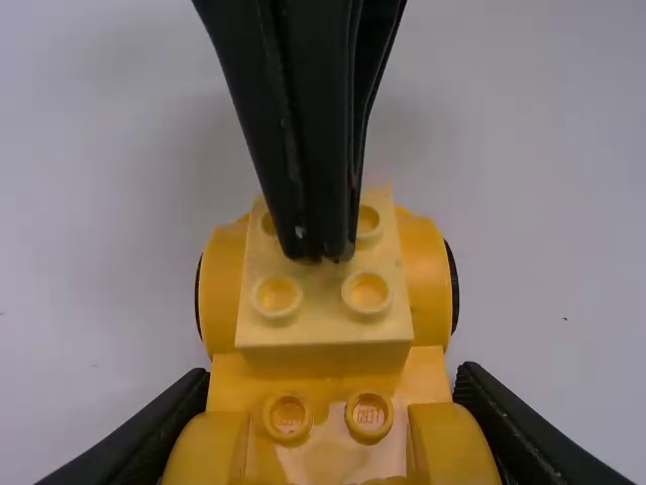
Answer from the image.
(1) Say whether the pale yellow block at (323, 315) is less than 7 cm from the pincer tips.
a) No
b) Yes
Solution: b
